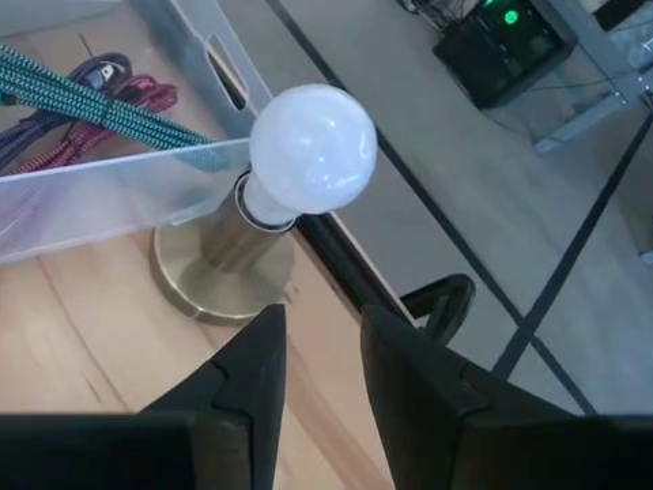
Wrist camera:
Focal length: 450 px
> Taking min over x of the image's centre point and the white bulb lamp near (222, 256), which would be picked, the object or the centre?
The object.
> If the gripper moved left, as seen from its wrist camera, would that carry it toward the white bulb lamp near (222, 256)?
Yes.
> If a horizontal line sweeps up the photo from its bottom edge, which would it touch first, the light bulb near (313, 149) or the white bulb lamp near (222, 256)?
The white bulb lamp.
